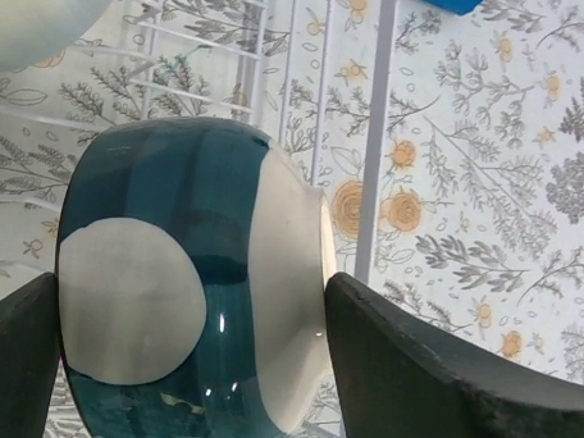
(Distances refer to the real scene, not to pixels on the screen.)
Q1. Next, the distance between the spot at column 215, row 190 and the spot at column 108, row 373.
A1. It comes to 0.053 metres.

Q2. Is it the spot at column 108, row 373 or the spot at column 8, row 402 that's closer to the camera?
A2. It looks like the spot at column 8, row 402 is nearer.

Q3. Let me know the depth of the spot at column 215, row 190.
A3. About 0.138 metres.

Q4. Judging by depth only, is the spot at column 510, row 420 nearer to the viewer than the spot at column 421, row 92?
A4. yes

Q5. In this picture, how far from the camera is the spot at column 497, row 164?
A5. The spot at column 497, row 164 sits about 0.448 metres away.

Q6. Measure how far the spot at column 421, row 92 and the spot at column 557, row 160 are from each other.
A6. 0.147 metres or so.

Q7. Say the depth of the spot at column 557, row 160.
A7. Roughly 0.484 metres from the viewpoint.

